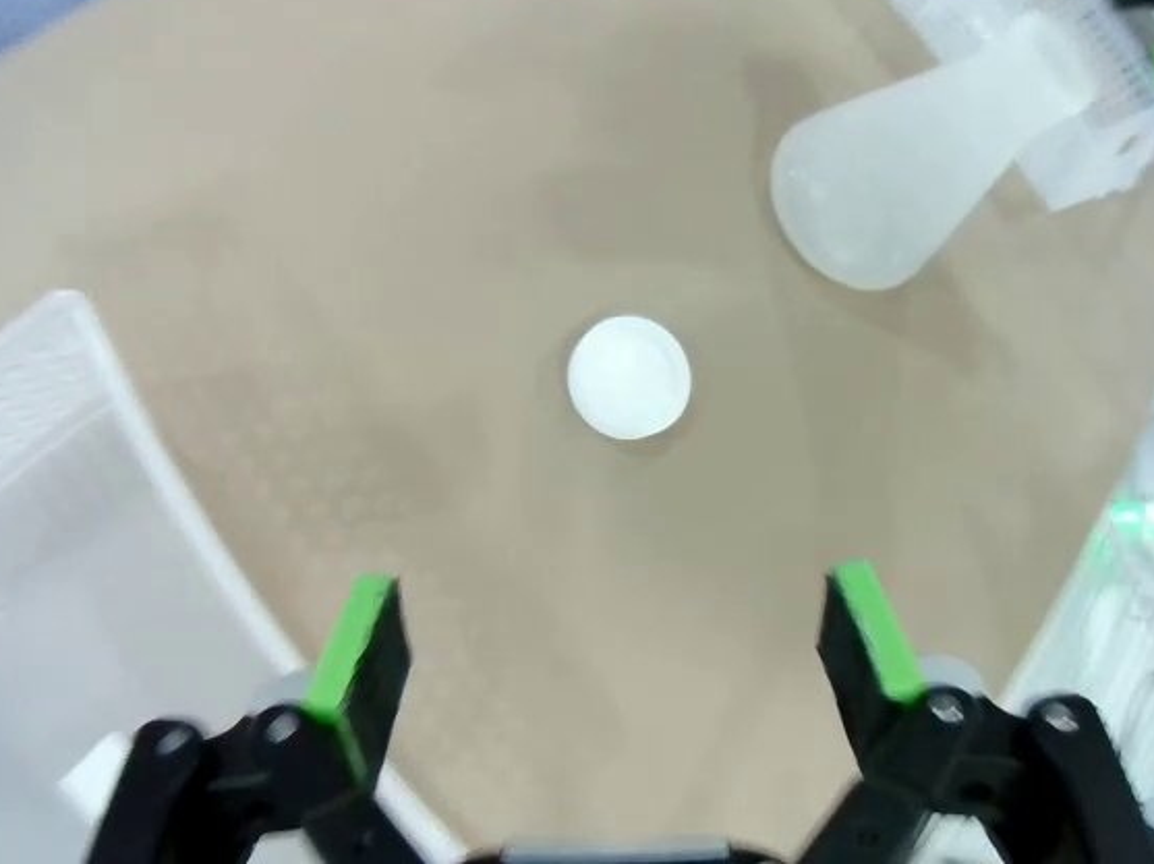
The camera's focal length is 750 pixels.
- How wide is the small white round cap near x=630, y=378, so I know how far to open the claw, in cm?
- Approx. 5.5 cm.
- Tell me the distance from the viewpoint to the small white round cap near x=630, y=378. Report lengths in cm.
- Approx. 32.3 cm.
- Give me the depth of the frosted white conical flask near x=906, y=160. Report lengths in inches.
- Approx. 12.7 in.
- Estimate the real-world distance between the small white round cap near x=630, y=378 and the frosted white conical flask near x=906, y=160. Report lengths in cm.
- Approx. 16.5 cm.
